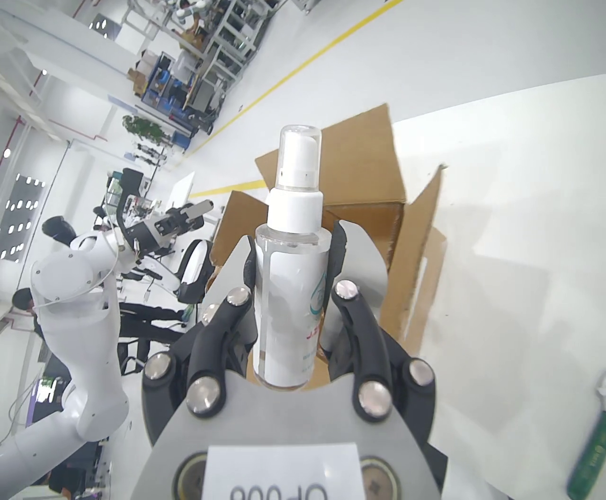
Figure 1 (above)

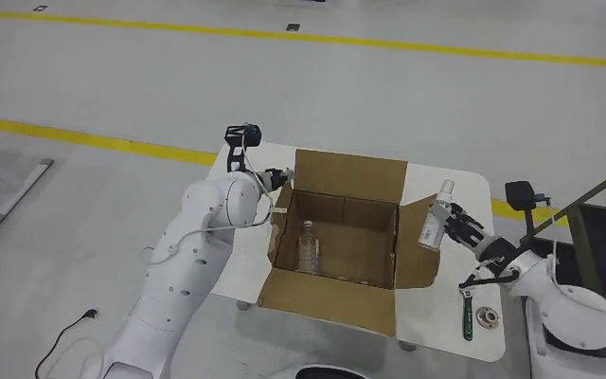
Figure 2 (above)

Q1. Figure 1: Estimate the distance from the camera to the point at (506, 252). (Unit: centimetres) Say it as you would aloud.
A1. thirty-three centimetres

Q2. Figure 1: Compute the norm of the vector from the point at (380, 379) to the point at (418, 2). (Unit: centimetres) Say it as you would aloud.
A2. two hundred fifty-eight centimetres

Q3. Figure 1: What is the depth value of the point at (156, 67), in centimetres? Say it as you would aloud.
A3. four hundred seventy-four centimetres

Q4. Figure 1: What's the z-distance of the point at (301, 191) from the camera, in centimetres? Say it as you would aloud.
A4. eleven centimetres

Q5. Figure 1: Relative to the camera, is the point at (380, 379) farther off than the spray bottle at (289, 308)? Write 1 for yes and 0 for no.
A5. 0

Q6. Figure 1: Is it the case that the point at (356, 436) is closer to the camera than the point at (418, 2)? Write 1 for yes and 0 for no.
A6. 1

